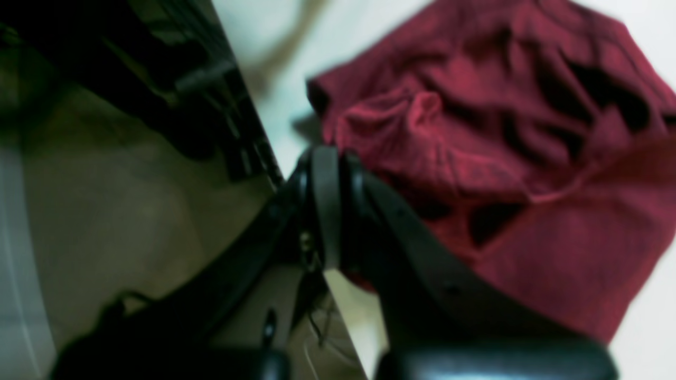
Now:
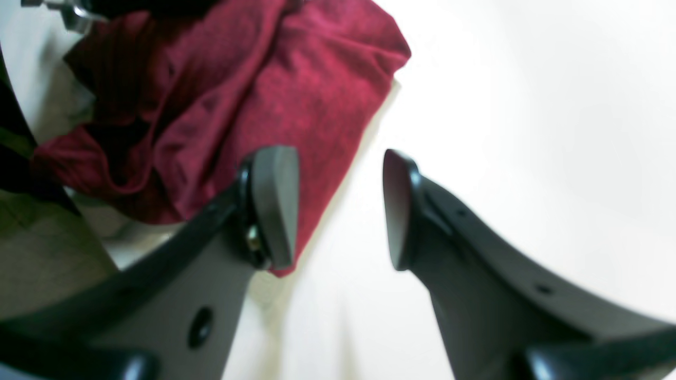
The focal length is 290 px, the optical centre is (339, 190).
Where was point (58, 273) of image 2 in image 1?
[148, 194]
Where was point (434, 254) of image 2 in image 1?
on the gripper
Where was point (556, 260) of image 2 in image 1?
out of view
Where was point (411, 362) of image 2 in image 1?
out of view
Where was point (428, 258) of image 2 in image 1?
on the gripper
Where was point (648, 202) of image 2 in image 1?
out of view
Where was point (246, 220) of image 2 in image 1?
on the gripper
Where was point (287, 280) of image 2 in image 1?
hidden
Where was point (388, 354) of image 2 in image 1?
out of view
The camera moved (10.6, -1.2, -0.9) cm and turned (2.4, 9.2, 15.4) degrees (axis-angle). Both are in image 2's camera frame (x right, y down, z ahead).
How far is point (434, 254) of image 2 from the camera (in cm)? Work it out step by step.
Match in image 1: it moves with the camera, so can't triangulate
Estimated depth ≈ 7.9 cm
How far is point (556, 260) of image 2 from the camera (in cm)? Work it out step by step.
Match in image 1: out of view, so can't triangulate
Estimated depth ≈ 18.9 cm
